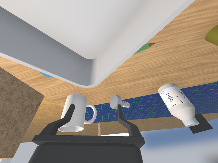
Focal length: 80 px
Horizontal alignment with the mug located at (77, 114) requires moving which way, left or right?

left

Tell me how far the end effector's fingertips are from the bolt located at (117, 101).

approx 153 mm

How big is the gap between the gripper tips and the bottle located at (178, 104)?

I'd put it at 239 mm.

How far should I advance the hand so its fingertips are level with the mug located at (77, 114)?

51 mm forward.

